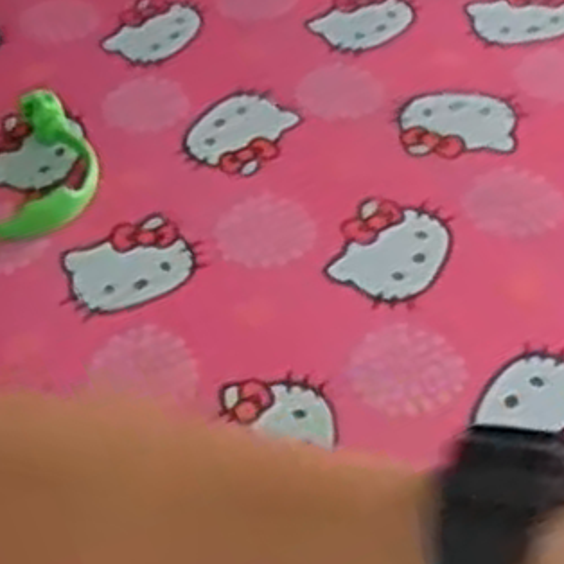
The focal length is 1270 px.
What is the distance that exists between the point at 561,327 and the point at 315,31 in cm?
34.2

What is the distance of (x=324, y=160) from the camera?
2.830 ft

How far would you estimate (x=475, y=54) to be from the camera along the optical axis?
930 millimetres

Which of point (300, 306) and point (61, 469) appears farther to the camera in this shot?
point (300, 306)

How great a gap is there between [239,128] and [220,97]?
3.3 cm

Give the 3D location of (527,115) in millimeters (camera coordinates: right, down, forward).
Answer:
(171, -116, 874)

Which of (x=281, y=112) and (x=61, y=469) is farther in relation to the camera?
(x=281, y=112)

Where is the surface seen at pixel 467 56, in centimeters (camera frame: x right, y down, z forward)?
(13.8, -16.7, 92.6)

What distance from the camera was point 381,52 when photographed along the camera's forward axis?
94.5 cm

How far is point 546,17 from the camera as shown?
3.122 feet

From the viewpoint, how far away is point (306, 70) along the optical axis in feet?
3.052

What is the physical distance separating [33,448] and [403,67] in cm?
65.1

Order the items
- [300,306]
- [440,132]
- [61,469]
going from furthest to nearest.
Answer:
[440,132] > [300,306] > [61,469]

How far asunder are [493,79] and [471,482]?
663 millimetres

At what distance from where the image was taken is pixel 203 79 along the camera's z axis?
0.929m

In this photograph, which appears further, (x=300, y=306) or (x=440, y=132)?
(x=440, y=132)

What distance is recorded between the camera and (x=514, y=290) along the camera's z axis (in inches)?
30.26

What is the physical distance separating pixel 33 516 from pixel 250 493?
2.27 inches

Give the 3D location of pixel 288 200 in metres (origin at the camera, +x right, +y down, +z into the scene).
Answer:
(0.004, -0.054, 0.838)

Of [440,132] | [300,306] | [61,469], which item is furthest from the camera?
[440,132]

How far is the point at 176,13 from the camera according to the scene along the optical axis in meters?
0.990

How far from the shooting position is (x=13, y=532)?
32.3cm

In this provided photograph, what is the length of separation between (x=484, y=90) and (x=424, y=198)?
0.403ft
